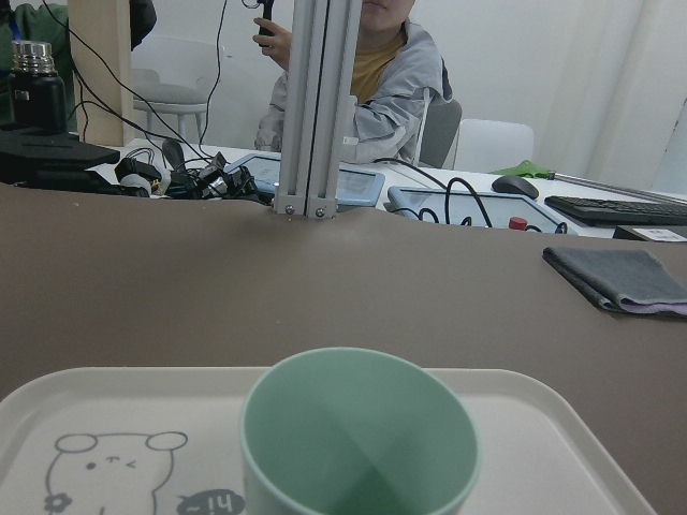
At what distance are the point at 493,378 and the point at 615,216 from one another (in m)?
0.86

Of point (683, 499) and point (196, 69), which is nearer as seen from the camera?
point (683, 499)

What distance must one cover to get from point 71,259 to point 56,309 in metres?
0.08

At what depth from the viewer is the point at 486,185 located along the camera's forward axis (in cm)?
120.1

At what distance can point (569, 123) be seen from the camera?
2300mm

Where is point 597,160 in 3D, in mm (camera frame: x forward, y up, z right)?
(2260, 454, 1147)

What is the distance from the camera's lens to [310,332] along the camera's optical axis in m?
0.35

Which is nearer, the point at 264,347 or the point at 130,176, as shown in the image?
the point at 264,347

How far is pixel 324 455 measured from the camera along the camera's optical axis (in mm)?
198

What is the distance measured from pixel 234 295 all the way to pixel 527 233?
388 millimetres

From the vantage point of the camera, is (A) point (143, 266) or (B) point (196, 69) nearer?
(A) point (143, 266)

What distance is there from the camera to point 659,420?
1.031 ft

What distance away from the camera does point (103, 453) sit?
0.767 ft

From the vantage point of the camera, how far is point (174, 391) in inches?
10.80

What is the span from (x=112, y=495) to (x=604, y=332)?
371mm

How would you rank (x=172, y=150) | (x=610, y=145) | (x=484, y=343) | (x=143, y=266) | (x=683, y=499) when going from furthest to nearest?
(x=610, y=145) → (x=172, y=150) → (x=143, y=266) → (x=484, y=343) → (x=683, y=499)

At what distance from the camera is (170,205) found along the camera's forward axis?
53.3 centimetres

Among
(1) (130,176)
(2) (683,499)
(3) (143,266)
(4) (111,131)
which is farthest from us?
(4) (111,131)

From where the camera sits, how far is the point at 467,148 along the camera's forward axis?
195.2 centimetres

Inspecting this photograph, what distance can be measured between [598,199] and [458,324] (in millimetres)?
919

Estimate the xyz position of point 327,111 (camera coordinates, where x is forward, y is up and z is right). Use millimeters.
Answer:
(501, 150, -16)

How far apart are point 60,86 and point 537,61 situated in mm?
2175

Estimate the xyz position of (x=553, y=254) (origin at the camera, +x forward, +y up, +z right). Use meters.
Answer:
(0.529, 0.006, 0.222)
